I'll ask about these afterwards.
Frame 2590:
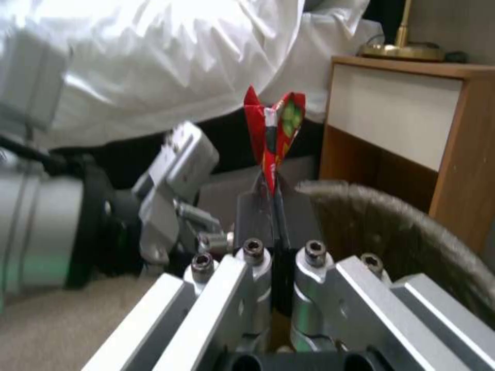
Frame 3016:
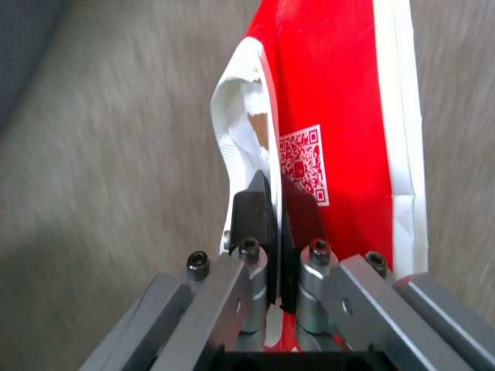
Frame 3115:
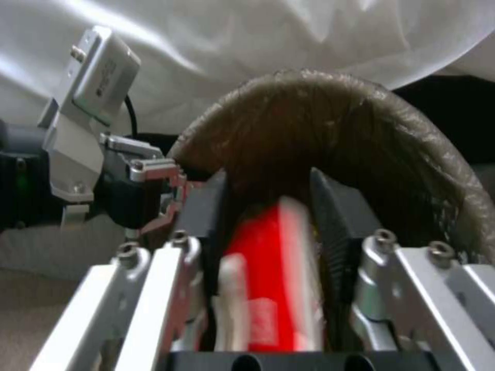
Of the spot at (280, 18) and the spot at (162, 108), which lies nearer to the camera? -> The spot at (280, 18)
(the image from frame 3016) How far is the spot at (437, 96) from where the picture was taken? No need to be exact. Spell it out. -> Ten inches
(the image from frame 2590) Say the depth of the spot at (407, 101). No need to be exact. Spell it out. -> Twenty-three inches
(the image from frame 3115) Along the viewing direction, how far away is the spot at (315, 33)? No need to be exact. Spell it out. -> Eleven inches
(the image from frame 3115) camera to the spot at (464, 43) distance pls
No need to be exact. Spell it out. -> Twelve inches
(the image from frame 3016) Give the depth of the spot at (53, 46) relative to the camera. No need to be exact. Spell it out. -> Fourteen inches
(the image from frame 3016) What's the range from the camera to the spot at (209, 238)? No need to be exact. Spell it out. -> Ten inches
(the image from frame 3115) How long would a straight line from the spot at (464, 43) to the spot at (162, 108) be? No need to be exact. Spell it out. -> Sixteen inches
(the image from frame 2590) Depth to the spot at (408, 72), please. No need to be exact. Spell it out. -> Twenty-two inches
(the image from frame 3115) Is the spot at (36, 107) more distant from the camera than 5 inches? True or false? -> True
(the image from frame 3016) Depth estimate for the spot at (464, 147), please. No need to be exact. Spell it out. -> Nine inches
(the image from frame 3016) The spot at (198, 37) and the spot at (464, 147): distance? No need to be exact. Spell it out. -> Twelve inches
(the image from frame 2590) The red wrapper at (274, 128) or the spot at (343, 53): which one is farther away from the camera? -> The spot at (343, 53)
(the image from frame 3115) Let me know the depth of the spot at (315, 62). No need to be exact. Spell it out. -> Twelve inches
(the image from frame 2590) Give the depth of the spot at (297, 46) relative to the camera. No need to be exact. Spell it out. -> Twenty-eight inches
